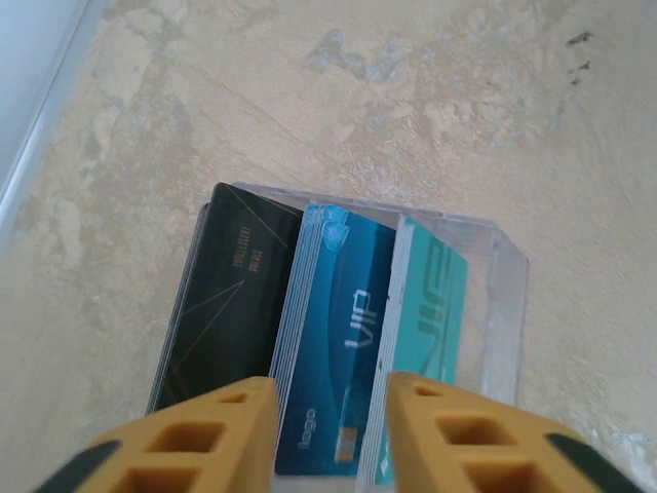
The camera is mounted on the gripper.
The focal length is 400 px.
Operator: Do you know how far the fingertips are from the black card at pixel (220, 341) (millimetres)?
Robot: 57 millimeters
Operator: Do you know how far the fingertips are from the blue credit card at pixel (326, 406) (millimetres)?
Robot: 45 millimeters
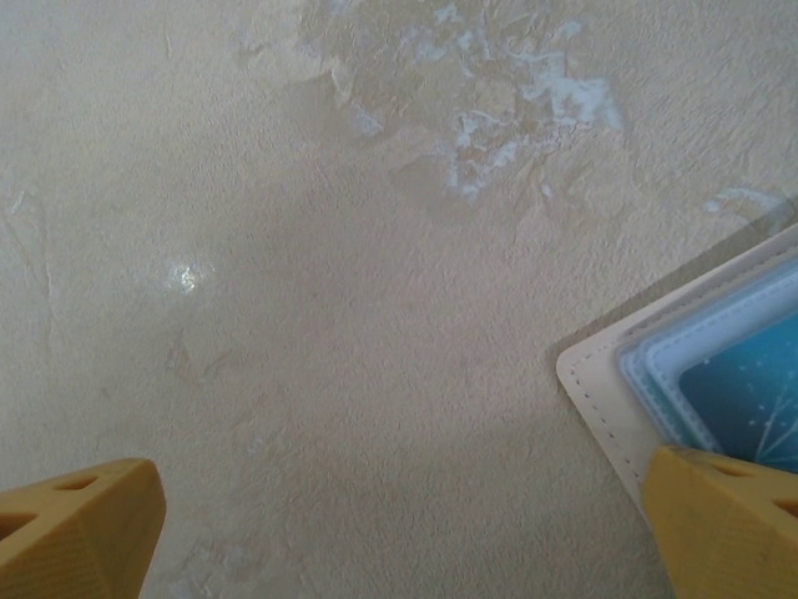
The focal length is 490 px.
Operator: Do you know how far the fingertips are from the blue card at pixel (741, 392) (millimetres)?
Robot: 66 millimeters
